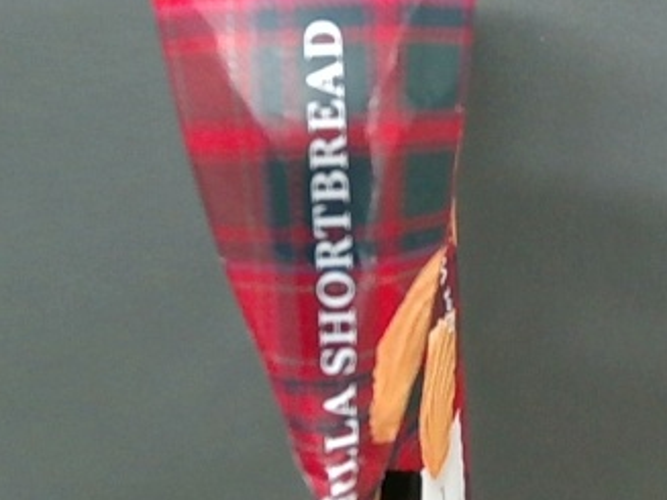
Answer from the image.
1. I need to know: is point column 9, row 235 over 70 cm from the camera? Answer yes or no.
no
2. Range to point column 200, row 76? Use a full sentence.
In this image, the depth of point column 200, row 76 is roughly 8.8 cm.
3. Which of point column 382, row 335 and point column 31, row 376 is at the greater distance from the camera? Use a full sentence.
Comparing how far point column 382, row 335 and point column 31, row 376 are from the camera, the farther is point column 31, row 376.
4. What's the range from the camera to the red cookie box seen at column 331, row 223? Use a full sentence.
From the lens, the red cookie box seen at column 331, row 223 is about 8.8 cm away.
